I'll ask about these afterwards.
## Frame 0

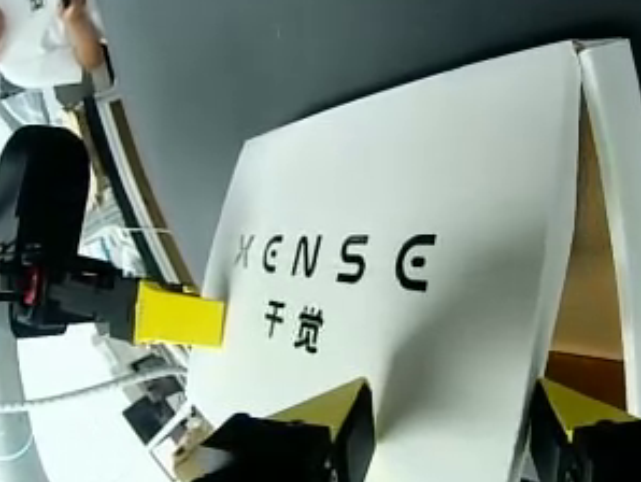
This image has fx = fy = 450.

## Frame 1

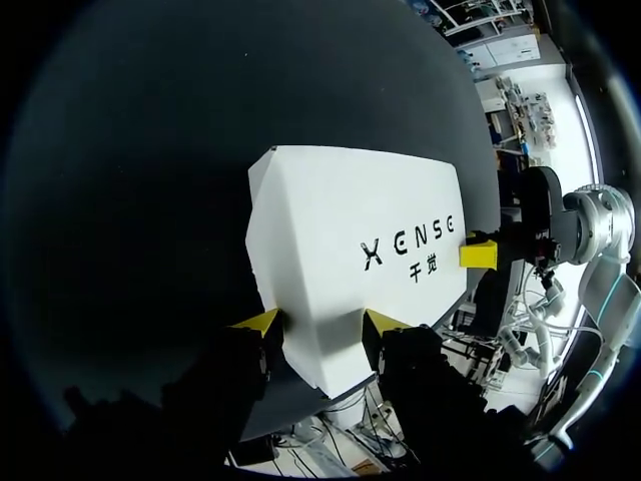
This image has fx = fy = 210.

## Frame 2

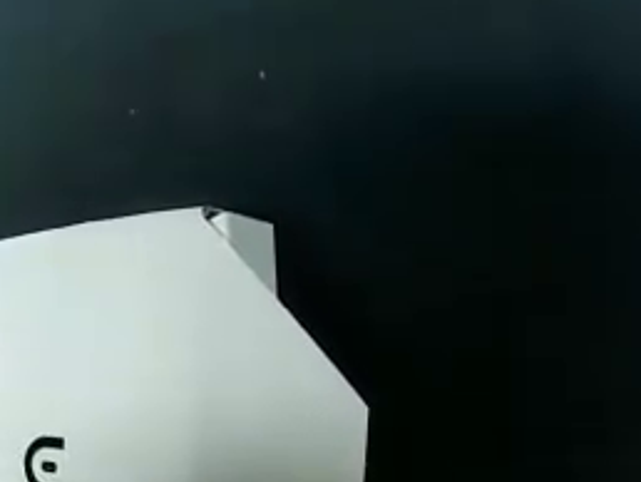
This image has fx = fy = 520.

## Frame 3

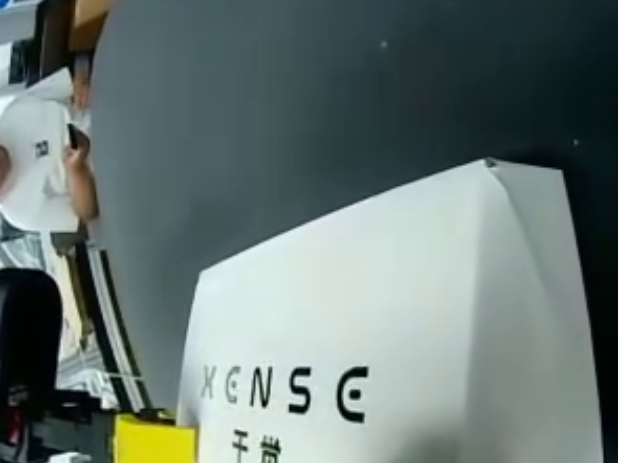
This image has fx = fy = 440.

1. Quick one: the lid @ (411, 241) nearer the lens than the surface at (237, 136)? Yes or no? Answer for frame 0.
Yes.
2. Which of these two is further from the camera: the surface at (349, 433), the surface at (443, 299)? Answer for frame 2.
I'd go with the surface at (443, 299).
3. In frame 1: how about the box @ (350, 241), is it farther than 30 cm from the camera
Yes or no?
No.
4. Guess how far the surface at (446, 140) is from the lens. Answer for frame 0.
It's 12.9 cm away.
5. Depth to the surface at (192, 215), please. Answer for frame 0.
I'd estimate 54.5 cm.
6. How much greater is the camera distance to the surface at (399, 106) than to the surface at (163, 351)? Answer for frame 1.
The surface at (399, 106) sits 10.1 cm further back.
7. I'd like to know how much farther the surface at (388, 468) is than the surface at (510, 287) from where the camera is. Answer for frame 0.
2.3 cm.
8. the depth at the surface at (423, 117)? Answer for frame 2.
Around 14.6 cm.
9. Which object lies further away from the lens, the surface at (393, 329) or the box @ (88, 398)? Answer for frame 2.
That would be the surface at (393, 329).
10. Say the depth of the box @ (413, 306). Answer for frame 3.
Approximately 10.8 cm.
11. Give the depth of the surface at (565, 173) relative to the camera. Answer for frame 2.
Somewhere near 13.8 cm.
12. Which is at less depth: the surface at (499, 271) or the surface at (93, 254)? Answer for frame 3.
The surface at (499, 271), it seems.
